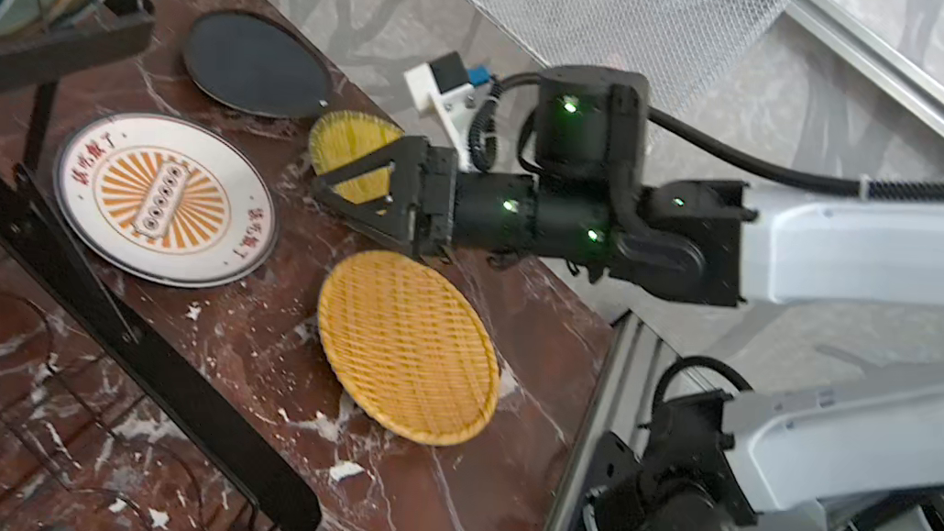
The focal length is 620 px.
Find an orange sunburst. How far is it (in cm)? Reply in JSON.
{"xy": [130, 170], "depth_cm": 52.8}
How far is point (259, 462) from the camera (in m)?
0.367
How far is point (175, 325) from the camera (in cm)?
46.0
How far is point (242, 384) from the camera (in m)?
0.455
